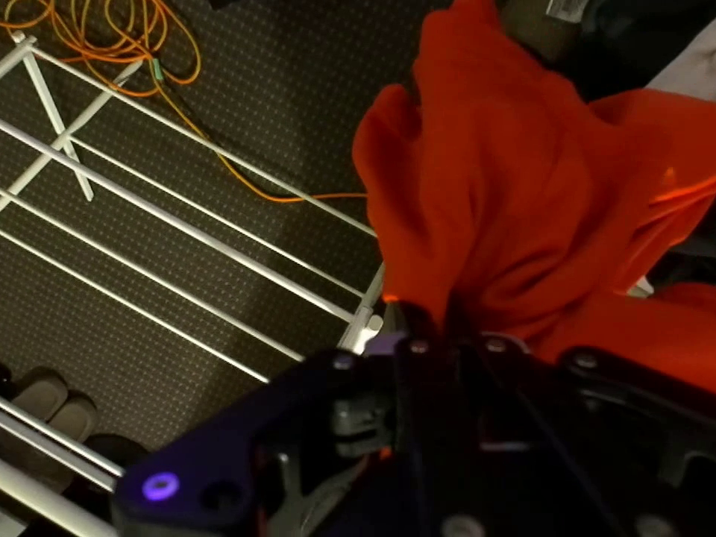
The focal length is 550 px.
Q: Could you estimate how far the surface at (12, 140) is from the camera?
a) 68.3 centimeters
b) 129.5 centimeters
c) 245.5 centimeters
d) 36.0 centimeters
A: b
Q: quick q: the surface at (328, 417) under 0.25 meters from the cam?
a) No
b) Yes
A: b
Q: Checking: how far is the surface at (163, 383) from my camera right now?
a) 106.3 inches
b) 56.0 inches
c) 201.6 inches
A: b
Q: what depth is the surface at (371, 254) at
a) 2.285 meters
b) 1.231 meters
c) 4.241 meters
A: b
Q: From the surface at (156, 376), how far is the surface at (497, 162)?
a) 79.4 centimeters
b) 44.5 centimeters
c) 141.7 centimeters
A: c
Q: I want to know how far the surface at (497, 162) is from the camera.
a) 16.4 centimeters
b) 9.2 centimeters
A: a
